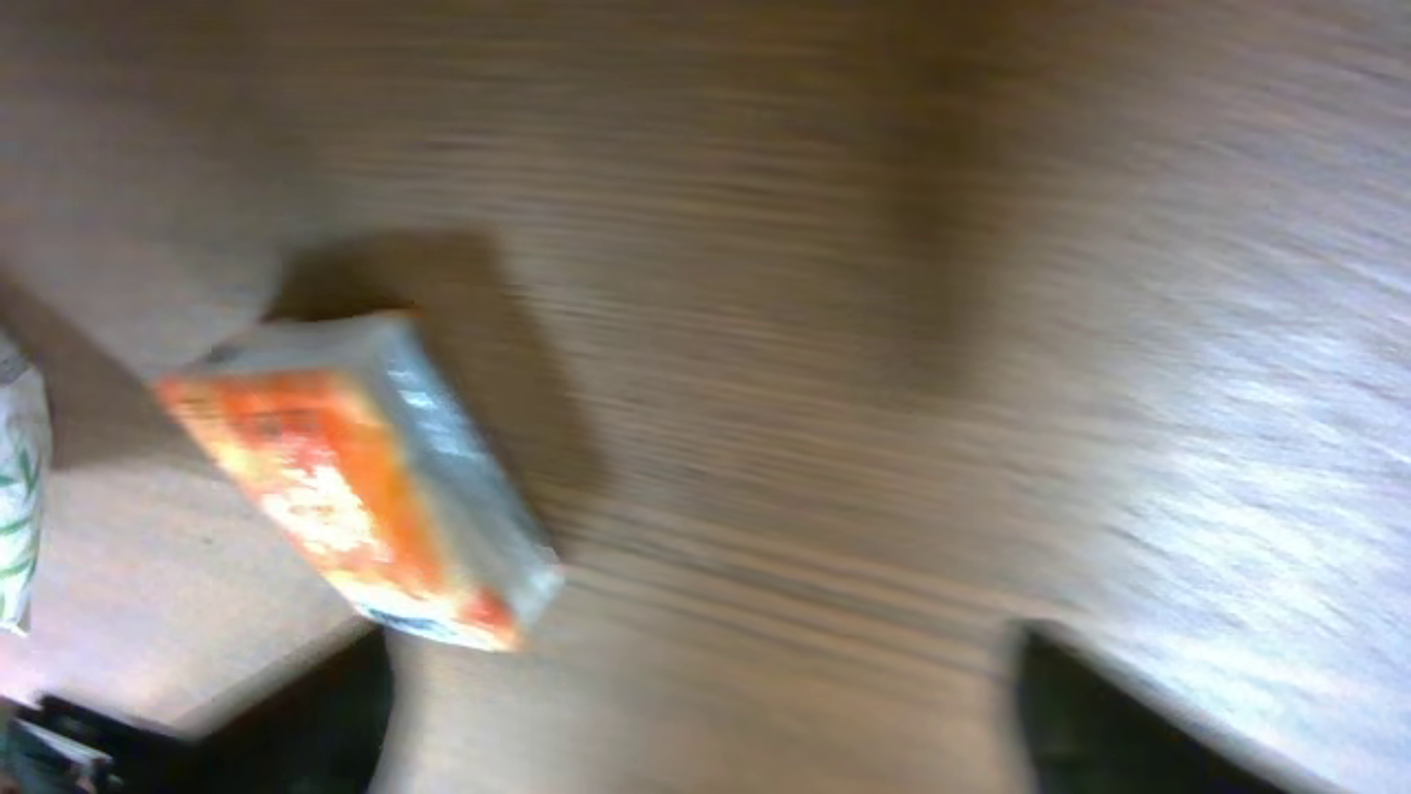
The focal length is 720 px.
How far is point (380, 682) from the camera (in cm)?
8.2
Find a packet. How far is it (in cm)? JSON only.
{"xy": [316, 406], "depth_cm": 12.0}
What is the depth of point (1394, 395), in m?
0.09
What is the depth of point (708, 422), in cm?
12.6
